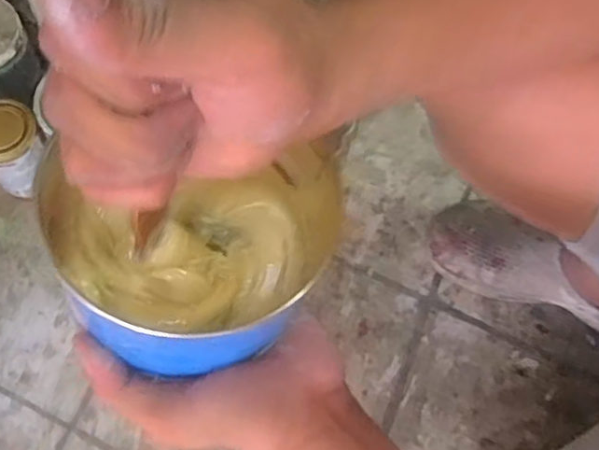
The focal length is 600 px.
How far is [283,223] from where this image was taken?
0.285 m

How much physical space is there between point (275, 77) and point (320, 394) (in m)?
0.185

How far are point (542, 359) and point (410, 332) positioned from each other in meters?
0.151

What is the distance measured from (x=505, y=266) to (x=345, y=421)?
18.38 inches

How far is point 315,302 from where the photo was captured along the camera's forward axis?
72.7cm

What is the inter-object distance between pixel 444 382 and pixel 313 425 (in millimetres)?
468

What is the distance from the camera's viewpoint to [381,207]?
779mm

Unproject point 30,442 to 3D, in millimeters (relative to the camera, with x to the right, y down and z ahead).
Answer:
(-288, 230, 626)

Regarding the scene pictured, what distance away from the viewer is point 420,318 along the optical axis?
0.743 meters

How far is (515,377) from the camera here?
0.741 meters

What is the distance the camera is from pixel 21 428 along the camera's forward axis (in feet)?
2.062

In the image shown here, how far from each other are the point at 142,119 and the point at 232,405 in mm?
161

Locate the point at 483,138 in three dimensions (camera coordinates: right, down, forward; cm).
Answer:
(10.8, -5.4, 37.8)

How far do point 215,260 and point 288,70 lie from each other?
0.133 meters

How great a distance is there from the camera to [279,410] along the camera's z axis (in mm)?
283

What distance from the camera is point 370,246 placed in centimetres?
75.9

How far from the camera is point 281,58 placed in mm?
154

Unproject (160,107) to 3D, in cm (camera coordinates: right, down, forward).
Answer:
(-3.9, -3.3, 16.1)
